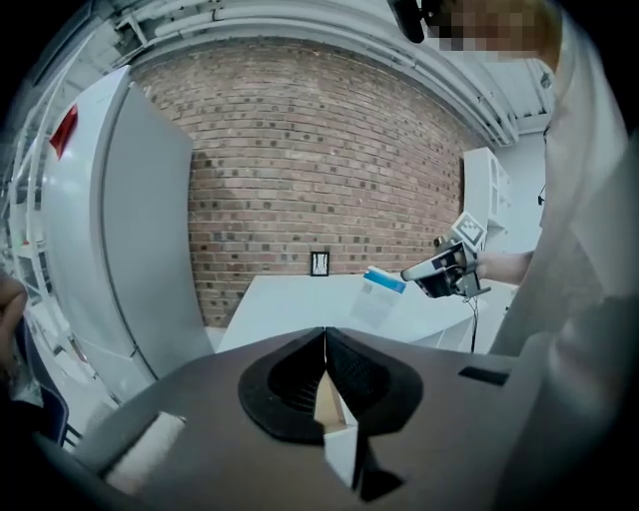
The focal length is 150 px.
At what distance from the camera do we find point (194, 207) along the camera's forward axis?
2.237 feet

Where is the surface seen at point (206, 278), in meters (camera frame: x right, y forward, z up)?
(-0.708, 0.780, -0.154)

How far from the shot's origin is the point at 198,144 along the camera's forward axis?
0.601 m

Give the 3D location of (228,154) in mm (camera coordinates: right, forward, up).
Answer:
(-523, 666, 555)

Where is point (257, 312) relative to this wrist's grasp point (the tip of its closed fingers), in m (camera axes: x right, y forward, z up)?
(-0.245, 0.393, -0.163)

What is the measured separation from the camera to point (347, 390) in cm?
7.5

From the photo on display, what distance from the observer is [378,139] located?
842mm

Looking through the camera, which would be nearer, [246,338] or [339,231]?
[246,338]

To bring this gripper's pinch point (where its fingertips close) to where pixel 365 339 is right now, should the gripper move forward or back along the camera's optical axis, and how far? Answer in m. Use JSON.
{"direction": "back", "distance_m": 0.023}

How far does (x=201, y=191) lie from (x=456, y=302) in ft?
4.954

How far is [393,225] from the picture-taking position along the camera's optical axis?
39.43 inches

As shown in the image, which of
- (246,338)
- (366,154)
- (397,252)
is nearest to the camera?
(246,338)

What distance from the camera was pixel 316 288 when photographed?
743mm

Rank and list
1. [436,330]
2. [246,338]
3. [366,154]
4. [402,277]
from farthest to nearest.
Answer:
[366,154], [436,330], [246,338], [402,277]

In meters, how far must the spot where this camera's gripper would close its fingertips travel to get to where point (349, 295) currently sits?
0.609

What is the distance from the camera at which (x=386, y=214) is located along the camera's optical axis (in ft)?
3.183

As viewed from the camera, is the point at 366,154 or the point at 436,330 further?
the point at 366,154

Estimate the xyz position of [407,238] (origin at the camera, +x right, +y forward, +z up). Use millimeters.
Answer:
(655, 1057, 120)

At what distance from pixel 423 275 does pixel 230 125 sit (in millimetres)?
1125

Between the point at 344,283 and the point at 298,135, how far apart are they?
0.902 meters

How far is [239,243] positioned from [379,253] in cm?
91.0

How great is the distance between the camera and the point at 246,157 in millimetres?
697

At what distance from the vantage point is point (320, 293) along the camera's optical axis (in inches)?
27.37

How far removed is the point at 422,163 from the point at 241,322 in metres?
1.524

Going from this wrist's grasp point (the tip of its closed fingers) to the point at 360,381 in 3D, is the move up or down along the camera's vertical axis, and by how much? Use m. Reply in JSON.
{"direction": "down", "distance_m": 0.017}

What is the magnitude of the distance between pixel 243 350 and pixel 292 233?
2.670 ft
